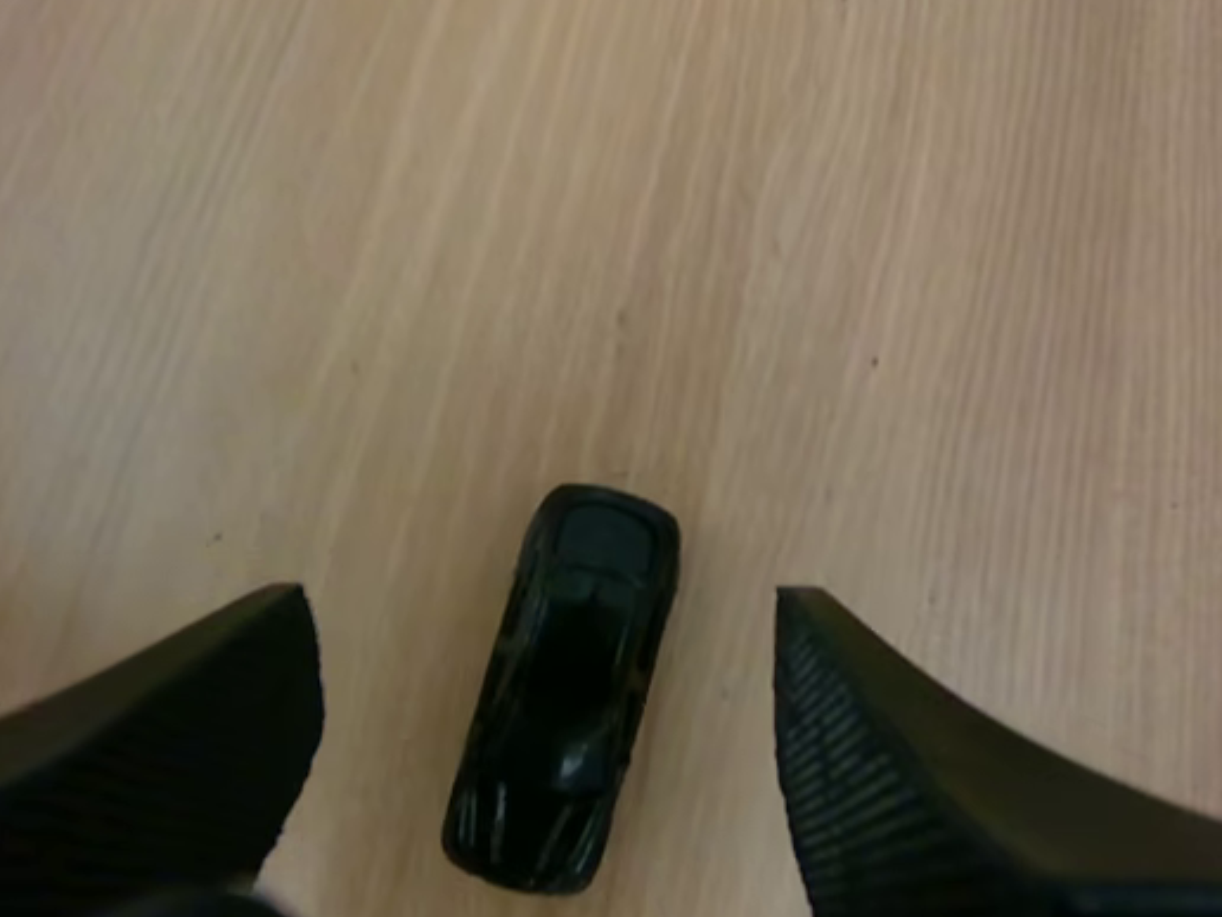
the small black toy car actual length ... 6.5 cm
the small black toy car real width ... 2.7 cm
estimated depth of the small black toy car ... 15.0 cm
